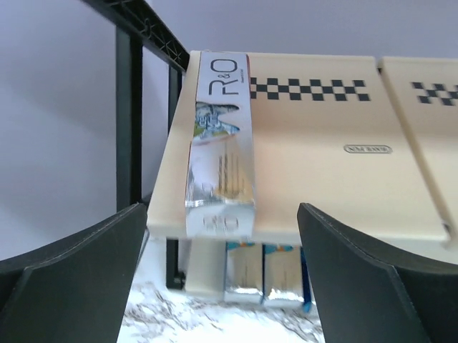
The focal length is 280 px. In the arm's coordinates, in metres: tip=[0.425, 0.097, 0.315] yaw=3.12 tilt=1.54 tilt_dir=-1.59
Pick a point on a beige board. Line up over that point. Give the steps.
Beige board: pixel (376, 192)
Spot straight below the gripper: (225, 321)
Gap right in the picture: about 0.127 m
Gap up in the picture: about 0.053 m
Picture right, in the arm's axes = (cos(yaw), sin(yaw)) = (cos(3.12), sin(3.12)) = (-1.000, 0.022)
Picture up, in the arm's axes = (-sin(yaw), cos(yaw)) = (-0.022, -1.000)
Move = gap right * picture right + gap up * picture up = 0.127 * (-1.000, 0.022) + 0.053 * (-0.022, -1.000) = (-0.128, -0.050) m
Target = tip + move = (0.425, 0.097) + (-0.128, -0.050) = (0.297, 0.047) m
Length of the move = sqrt((-0.128)^2 + (-0.050)^2) = 0.137 m
Lined up before the move (within 0.02 m)? 0.137 >= 0.02, so no
